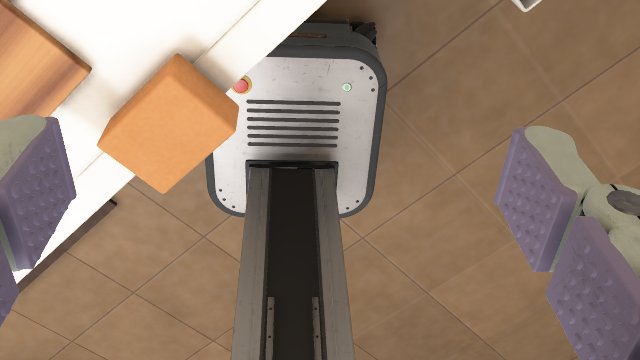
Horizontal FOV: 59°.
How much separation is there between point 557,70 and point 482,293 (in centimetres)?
85.5

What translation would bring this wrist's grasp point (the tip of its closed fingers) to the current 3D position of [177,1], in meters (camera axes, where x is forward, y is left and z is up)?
(0.351, 0.117, 0.150)

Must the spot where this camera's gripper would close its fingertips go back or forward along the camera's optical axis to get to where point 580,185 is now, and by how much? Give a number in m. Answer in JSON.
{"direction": "back", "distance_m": 0.024}

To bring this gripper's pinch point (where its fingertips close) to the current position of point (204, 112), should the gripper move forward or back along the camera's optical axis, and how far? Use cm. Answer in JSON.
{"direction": "forward", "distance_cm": 35.4}

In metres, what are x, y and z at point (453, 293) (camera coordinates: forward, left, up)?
(2.001, -0.472, -0.402)

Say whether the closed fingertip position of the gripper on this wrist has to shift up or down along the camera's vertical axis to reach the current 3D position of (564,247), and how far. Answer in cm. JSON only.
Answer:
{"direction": "down", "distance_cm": 1.9}

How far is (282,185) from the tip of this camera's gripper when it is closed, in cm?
114.2

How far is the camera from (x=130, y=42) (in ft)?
1.675

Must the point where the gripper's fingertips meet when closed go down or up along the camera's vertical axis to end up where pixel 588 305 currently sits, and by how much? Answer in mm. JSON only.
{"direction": "down", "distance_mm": 28}

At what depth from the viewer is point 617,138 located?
5.417 feet

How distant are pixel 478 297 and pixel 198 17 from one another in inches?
69.07

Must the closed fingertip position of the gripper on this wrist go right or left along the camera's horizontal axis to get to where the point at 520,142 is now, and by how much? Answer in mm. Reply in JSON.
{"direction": "right", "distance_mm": 54}

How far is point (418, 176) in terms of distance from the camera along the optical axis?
1698 mm

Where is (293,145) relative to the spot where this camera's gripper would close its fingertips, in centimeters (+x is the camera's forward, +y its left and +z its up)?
(118.2, 5.5, 7.5)

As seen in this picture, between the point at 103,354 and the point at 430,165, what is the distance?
139.8cm

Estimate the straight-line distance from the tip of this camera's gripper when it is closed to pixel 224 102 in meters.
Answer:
0.396

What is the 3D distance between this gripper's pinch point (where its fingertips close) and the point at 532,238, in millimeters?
59

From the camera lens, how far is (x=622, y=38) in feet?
4.826

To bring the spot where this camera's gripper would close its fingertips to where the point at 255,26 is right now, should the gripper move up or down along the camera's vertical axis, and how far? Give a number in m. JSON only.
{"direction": "up", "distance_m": 0.131}

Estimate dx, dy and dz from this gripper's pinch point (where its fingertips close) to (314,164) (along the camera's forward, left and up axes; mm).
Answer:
(1208, 6, 32)
